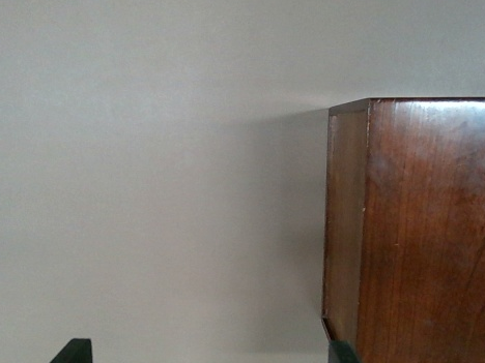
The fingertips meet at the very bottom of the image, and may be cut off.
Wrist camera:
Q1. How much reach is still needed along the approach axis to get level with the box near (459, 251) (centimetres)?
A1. 26.0cm

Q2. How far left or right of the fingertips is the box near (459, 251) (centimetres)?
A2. Right: 24.7cm

